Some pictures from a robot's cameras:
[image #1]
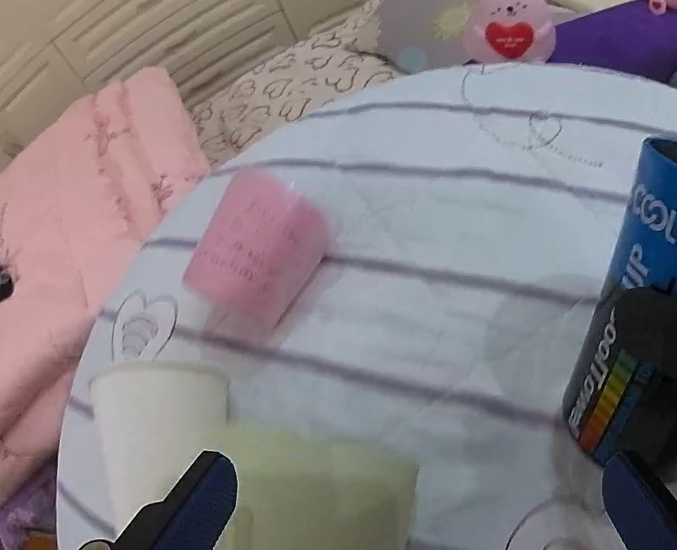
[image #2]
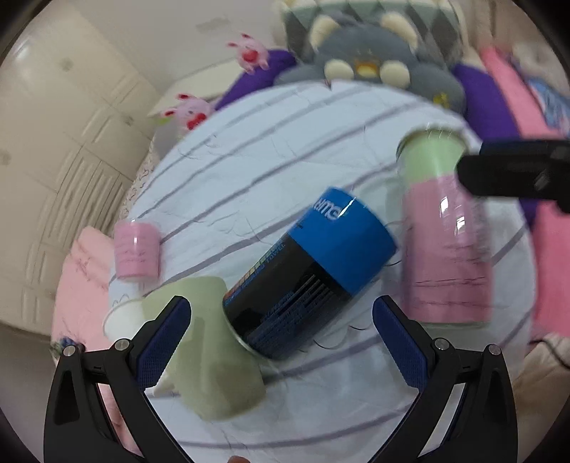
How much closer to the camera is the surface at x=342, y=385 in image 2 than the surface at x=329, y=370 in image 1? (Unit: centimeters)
8 centimetres
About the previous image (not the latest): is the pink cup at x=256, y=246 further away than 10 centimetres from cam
Yes
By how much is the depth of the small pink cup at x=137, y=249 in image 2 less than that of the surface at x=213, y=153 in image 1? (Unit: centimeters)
92 centimetres
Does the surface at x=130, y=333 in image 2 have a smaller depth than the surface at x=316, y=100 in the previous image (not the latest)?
Yes
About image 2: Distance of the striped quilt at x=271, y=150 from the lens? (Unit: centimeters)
24 centimetres
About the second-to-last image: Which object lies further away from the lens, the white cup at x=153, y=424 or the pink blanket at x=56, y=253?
The pink blanket
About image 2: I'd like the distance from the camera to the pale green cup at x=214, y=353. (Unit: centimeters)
13 centimetres
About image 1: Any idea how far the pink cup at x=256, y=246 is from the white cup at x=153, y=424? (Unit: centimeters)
9 centimetres
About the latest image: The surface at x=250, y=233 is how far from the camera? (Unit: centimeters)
21 centimetres
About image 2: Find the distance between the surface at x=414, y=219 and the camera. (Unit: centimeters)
11 centimetres
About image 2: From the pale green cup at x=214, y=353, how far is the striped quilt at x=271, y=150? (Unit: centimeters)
22 centimetres
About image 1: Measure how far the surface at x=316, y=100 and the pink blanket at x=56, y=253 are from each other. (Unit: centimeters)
71 centimetres
